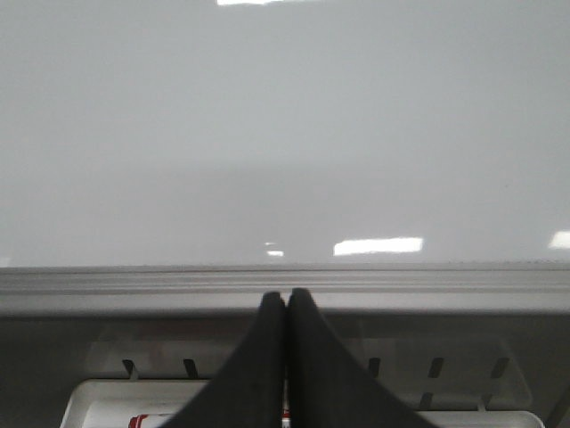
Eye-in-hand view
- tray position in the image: 108,402
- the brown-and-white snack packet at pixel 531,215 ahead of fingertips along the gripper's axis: Brown-and-white snack packet not found.
